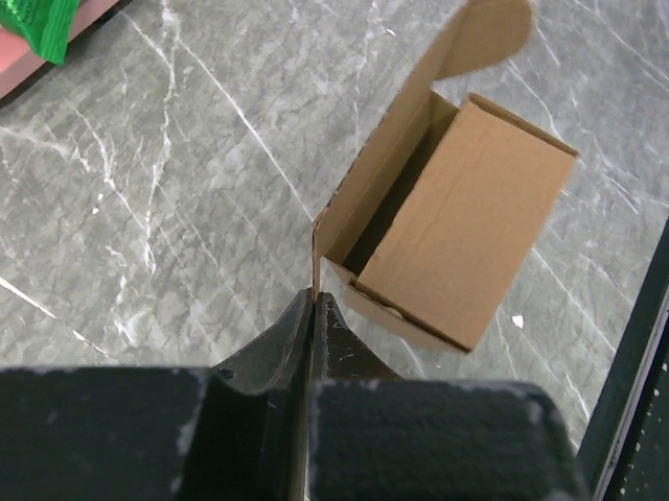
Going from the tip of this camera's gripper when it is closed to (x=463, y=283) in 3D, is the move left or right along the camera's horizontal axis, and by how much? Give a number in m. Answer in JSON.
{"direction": "right", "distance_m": 0.063}

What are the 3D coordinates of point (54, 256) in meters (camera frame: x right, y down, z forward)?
(-0.183, 0.002, 0.267)

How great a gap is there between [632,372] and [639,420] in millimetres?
32

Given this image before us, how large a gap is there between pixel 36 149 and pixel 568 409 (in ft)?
1.353

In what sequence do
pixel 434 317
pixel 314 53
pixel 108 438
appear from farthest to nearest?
pixel 314 53 → pixel 434 317 → pixel 108 438

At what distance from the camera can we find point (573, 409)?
276 mm

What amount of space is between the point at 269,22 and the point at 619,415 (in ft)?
1.325

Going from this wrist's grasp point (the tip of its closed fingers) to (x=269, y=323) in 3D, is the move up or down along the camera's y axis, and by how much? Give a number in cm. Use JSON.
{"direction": "down", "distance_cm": 2.8}

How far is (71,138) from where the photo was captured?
292 millimetres

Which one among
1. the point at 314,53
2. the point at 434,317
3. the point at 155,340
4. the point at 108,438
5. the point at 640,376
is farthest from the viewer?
the point at 314,53

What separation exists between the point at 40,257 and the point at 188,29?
0.211m

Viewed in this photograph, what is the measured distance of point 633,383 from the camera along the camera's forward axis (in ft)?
0.949

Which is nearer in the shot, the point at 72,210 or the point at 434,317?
the point at 434,317

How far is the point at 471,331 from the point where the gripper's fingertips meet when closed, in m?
0.072

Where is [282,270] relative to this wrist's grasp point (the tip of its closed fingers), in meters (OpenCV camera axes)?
(-0.029, -0.006, 0.132)

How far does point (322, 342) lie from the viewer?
0.315ft

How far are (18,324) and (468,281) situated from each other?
0.879ft

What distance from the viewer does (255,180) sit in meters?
0.299

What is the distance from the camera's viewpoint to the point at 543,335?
28.9cm

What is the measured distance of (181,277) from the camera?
0.894ft

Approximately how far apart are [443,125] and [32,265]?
0.884 feet

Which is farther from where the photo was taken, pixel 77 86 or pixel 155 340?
pixel 77 86

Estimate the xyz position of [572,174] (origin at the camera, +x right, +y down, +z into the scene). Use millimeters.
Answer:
(196, -64, 333)

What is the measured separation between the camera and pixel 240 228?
28.7cm

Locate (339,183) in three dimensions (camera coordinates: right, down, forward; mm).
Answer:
(5, -52, 307)

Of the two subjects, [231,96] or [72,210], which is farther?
[231,96]

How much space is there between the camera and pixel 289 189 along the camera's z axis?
0.300m
